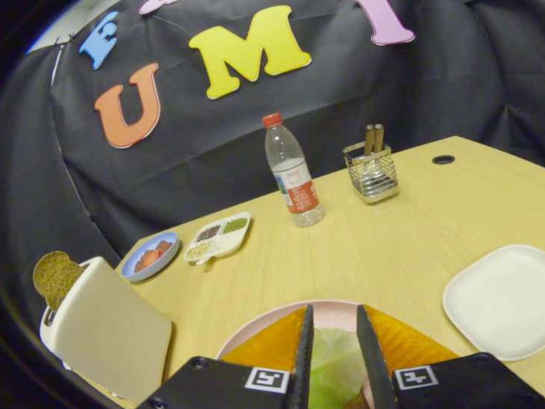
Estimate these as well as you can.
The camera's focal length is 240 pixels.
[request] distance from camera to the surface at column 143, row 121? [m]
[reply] roughly 0.740 metres
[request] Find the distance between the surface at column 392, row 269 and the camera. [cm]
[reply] roughly 26.4 centimetres
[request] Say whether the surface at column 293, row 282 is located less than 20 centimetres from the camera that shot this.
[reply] no
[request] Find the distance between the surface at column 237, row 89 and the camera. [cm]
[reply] roughly 70.0 centimetres
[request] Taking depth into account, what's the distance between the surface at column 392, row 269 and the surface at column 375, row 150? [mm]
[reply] roughly 229 millimetres
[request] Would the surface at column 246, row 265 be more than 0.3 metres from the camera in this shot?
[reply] yes
